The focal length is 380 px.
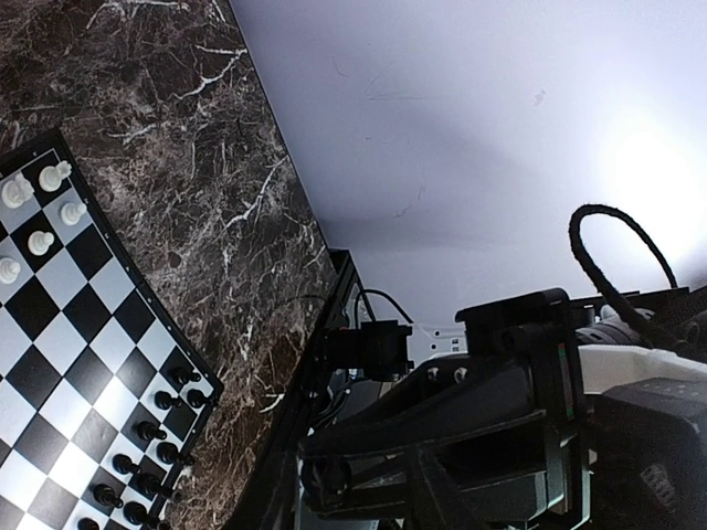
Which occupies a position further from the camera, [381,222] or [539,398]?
[381,222]

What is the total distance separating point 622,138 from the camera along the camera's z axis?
479 mm

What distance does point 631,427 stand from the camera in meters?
0.071

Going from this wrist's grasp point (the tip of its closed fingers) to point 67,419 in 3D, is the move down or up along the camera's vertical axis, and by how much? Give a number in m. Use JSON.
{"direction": "down", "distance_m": 0.050}

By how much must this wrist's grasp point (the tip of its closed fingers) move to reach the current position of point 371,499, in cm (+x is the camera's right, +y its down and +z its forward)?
(0.7, 2.2, 1.5)

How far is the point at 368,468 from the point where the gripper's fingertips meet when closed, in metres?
0.023

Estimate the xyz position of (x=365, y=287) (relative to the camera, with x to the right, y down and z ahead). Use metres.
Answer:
(0.045, 0.045, 0.805)

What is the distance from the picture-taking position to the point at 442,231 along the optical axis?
0.677 meters

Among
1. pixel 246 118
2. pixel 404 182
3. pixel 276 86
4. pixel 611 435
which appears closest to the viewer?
pixel 611 435

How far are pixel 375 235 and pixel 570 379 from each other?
603 mm

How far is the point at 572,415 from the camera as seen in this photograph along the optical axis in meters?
0.115

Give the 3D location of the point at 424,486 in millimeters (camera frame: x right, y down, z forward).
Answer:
(18, 49, 74)

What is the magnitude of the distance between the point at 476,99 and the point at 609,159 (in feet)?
0.831

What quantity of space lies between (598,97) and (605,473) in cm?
58.4

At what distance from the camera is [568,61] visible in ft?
1.427

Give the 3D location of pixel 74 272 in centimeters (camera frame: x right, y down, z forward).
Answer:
(-19.0, 0.4, 22.1)

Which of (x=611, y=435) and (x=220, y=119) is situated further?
(x=220, y=119)

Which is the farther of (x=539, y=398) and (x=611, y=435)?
(x=539, y=398)

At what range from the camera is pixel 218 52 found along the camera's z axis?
41.3cm

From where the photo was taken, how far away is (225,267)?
1.333 ft

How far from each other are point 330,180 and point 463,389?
57.4 centimetres

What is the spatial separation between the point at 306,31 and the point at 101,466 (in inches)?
22.93

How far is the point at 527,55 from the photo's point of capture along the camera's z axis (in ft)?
1.473

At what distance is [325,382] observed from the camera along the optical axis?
0.570m

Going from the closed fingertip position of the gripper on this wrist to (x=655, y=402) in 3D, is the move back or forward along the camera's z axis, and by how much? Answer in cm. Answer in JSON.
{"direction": "back", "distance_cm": 2.8}

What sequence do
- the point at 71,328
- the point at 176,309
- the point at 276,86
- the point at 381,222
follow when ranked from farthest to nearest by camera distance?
the point at 381,222 > the point at 276,86 > the point at 176,309 > the point at 71,328

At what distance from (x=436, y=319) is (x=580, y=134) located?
49.4cm
